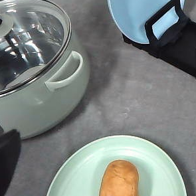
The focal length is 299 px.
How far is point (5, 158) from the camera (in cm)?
9.5
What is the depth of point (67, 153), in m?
0.502
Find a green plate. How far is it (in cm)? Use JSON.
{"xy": [168, 170], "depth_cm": 44.2}
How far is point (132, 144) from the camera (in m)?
0.475
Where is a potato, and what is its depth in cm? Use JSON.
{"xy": [117, 193], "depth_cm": 39.2}
